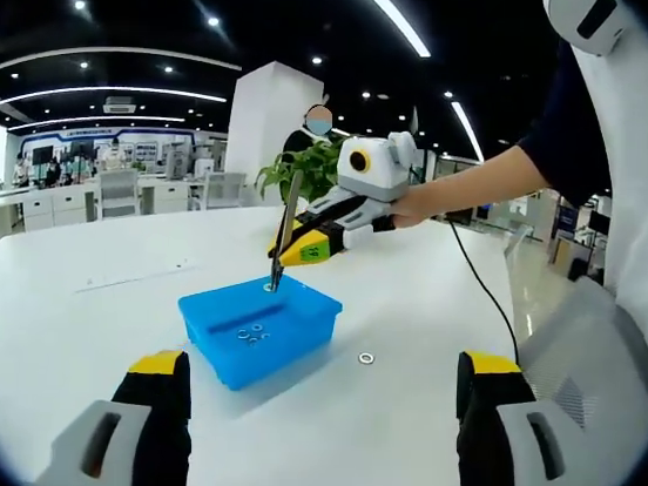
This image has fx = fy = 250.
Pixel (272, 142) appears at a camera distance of 321 cm.
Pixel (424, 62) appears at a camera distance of 265 cm.
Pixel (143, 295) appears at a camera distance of 32 cm.
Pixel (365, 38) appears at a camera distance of 239 cm.
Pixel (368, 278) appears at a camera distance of 52 cm.
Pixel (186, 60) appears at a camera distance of 278 cm.
